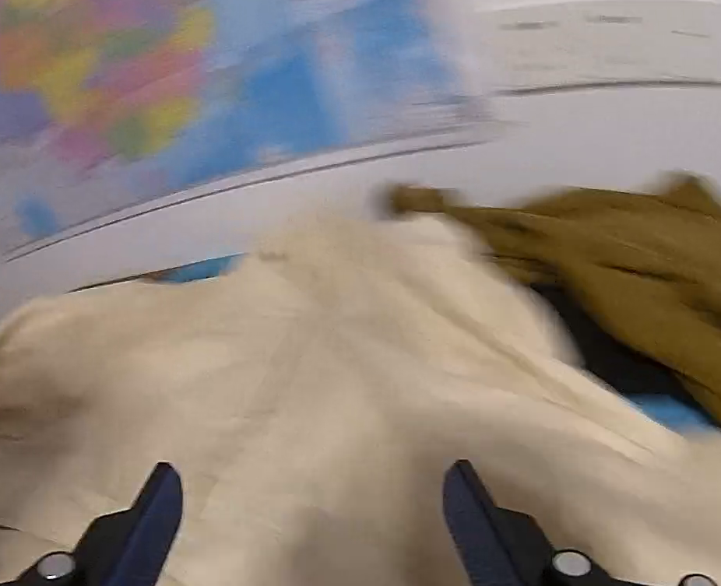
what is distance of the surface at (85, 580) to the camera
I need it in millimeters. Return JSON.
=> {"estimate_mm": 61}
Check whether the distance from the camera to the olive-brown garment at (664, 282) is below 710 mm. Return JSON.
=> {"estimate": true}
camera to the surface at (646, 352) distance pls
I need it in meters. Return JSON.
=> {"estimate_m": 0.289}
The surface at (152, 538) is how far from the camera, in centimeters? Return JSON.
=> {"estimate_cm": 8.1}
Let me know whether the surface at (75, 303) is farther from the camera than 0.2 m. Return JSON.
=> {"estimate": true}
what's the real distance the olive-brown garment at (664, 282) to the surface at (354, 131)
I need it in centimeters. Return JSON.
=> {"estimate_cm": 34.5}
